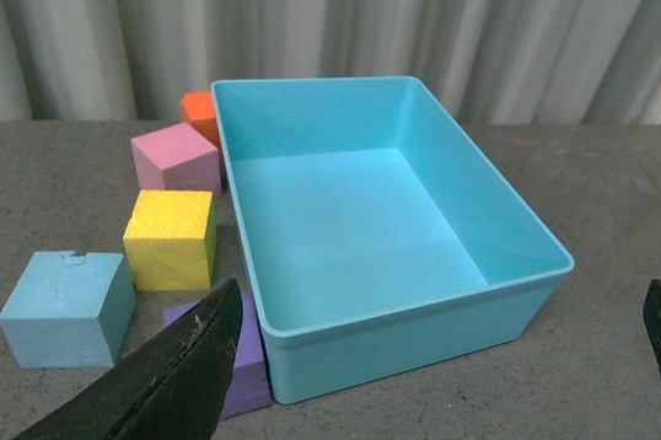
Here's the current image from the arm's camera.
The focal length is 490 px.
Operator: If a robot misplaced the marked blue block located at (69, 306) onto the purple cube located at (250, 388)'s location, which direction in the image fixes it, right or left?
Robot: Left
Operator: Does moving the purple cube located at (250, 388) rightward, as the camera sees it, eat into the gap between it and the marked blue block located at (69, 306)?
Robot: No
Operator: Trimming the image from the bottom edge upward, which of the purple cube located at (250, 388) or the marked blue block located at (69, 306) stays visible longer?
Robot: The marked blue block
